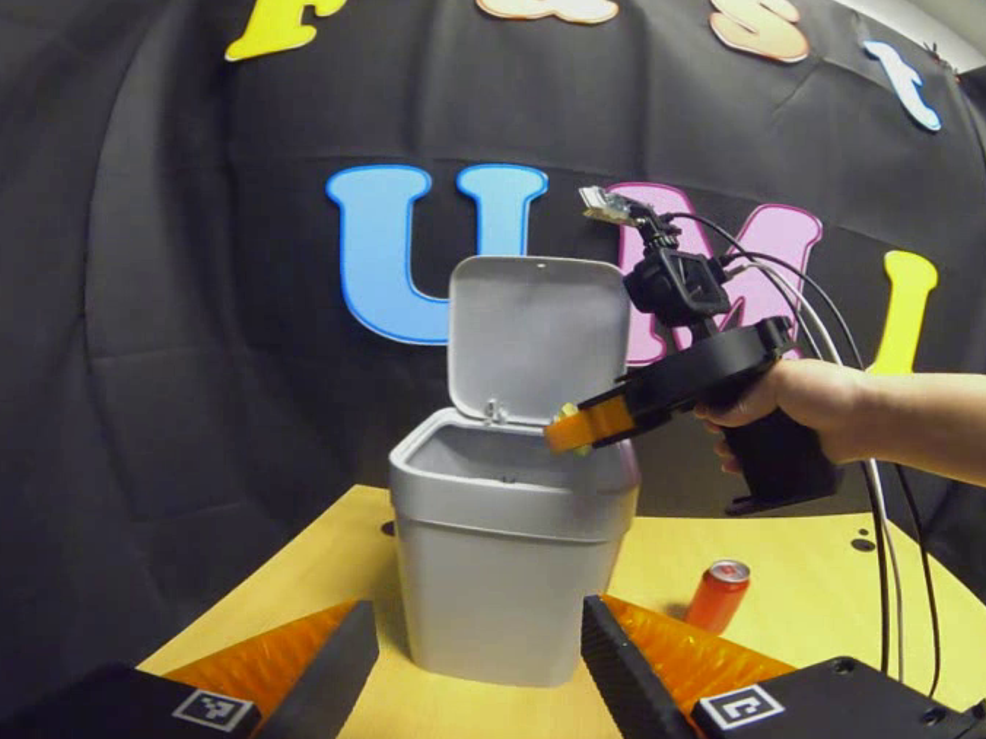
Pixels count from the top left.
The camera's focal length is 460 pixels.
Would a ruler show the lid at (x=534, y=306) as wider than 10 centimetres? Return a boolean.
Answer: true
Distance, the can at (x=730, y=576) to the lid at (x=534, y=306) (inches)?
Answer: Looks like 16.6 inches.
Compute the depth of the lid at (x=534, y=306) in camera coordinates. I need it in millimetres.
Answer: About 472 millimetres.
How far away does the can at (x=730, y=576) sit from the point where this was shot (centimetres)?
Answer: 44.7 centimetres, roughly.
